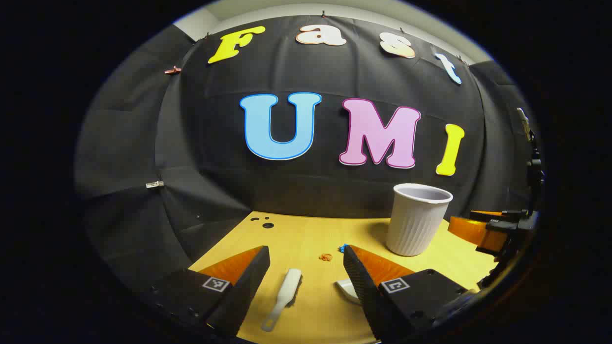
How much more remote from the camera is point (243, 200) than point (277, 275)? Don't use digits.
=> three hundred seventy-seven millimetres
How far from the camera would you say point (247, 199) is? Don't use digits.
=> seven hundred twenty-nine millimetres
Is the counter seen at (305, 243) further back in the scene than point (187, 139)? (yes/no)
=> no
